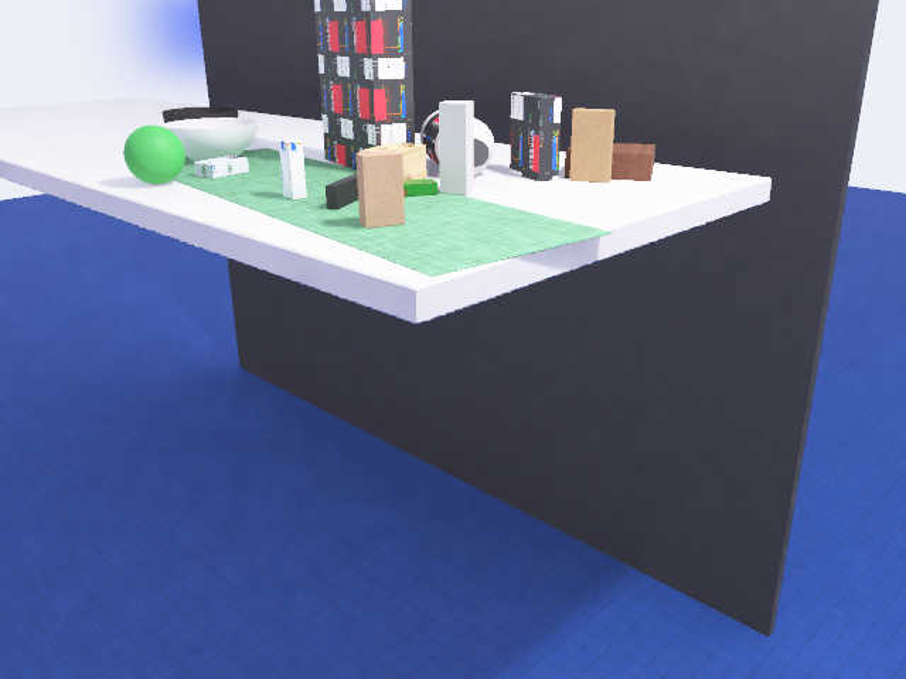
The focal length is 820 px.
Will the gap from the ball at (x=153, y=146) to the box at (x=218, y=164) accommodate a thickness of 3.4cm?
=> No
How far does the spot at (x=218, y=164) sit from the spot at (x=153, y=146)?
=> 8.8cm
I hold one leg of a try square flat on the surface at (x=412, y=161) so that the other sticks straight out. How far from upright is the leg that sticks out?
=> 90 deg
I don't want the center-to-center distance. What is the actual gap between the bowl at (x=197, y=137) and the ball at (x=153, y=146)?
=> 7.3cm
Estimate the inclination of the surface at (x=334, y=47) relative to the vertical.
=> 0 deg
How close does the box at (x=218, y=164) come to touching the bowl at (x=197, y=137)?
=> 3.2cm
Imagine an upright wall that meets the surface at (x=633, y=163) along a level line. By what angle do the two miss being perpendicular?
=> 90 deg
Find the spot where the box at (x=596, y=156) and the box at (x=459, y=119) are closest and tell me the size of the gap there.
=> 12.5cm
